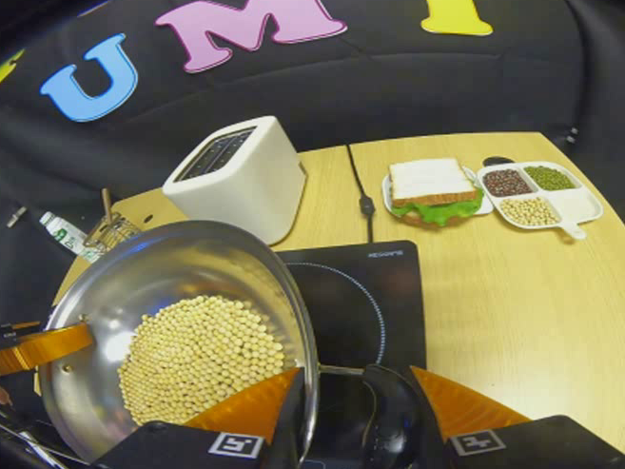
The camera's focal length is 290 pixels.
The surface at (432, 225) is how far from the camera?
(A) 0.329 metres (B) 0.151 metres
A
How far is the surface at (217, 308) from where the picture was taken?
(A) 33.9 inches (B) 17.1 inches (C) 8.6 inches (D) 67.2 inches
C
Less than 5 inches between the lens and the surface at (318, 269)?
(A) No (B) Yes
A
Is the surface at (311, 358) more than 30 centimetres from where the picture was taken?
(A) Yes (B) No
B
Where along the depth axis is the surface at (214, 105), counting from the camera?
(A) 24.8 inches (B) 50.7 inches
A
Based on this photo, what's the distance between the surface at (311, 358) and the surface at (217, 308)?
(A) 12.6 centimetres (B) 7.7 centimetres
A
